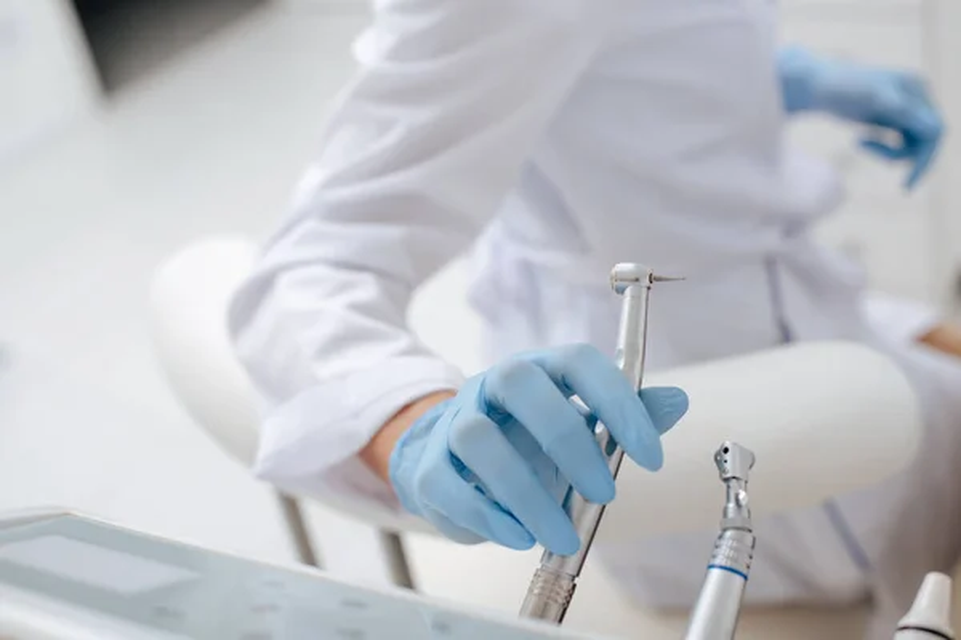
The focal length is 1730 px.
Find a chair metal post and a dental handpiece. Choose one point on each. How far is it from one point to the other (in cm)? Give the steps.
Chair metal post: at (298, 532), depth ~ 100.0 cm
Dental handpiece: at (579, 509), depth ~ 63.9 cm
Offset across the image ~ 15.1 cm
Depth offset = 100.0 - 63.9 = 36.1 cm
Distance = sqrt(offset across the image**2 + depth offset**2) = sqrt(15.1**2 + 36.1**2) = 39.1 cm
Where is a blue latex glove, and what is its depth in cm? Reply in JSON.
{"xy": [526, 448], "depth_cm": 65.4}
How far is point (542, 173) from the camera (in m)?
0.94
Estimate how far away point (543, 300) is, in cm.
101.8
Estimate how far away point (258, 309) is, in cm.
85.3
